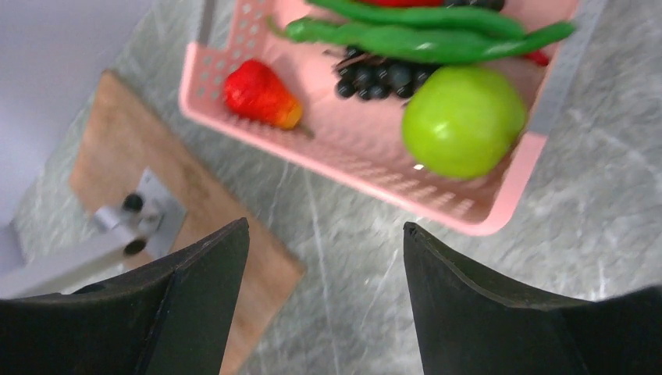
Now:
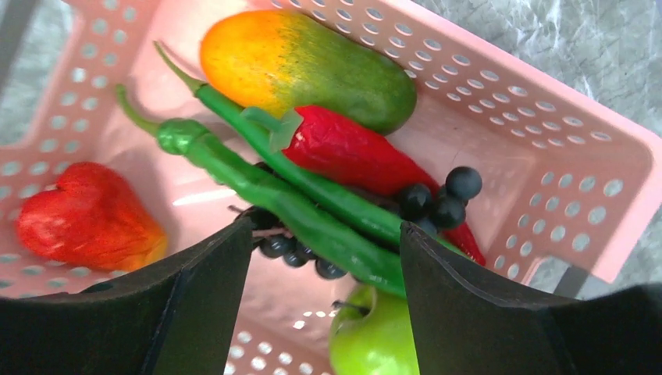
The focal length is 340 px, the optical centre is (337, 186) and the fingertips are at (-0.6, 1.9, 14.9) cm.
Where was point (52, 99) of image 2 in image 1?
[235, 24]
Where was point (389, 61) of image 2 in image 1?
out of view
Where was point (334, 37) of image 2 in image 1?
out of view
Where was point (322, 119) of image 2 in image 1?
out of view
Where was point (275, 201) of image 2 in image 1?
[349, 31]
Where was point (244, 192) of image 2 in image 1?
[331, 36]
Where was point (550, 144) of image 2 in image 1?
out of view
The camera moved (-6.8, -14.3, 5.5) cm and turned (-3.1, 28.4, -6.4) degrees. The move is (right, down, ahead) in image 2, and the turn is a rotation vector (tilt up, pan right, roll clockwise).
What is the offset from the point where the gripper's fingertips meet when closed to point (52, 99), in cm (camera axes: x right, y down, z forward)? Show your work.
In image 1: (235, 24)
Lens distortion: small
Without the rotation = (235, 24) rotated by (3.1, -28.4, 6.4) degrees = (19, -87)
Parallax in y = -87 - 99 = -186 px
Pixels from centre = -87 - 186 = -273 px
Depth = (focal length * move down - pixels from centre * move ahead) / parallax = (340 * (-14.3) - (-273) * 5.5) / (-186) = (-4862 - (-1501.5)) / (-186) = -3360.5 / (-186) = 18.1 cm
Right of the camera ≈ -15.4 cm
Down from the camera ≈ -4.7 cm
From the fingertips = (right, down, depth) - fingertips = (-15.4, -4.7, 18.1) - (-0.6, 1.9, 14.9) = (-14.8, -6.6, 3.2) cm
Would closing now pinch that exact spot? no
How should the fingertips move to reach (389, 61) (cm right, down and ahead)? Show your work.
In image 1: out of view, so can't triangulate
Depth by eye ≈ 18.7 cm
Right of the camera = (x - centre x) * depth / focal length = (389 - 337) * 18.7 / 340 = 2.9 cm
Down from the camera = (y - centre y) * depth / focal length = (61 - 186) * 18.7 / 340 = -6.9 cm
From the fingertips = (right, down, depth) - fingertips = (2.9, -6.9, 18.7) - (-0.6, 1.9, 14.9) = (3.5, -8.8, 3.8) cm
Would closing now pinch that exact spot? no
